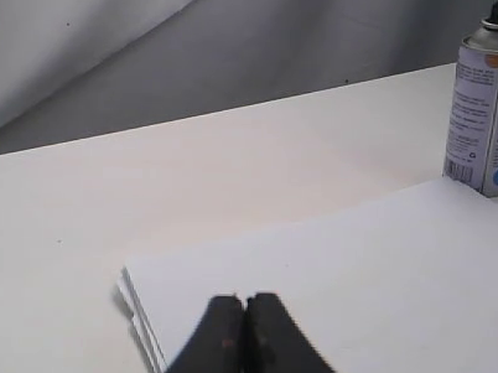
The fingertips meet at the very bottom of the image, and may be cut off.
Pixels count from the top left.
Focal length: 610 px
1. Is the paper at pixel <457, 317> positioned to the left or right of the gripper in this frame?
right
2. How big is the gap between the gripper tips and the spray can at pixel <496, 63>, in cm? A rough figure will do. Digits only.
45
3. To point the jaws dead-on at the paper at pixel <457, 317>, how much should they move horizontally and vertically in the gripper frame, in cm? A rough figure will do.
right: 14, down: 14
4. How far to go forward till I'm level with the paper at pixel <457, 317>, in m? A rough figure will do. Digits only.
0.25
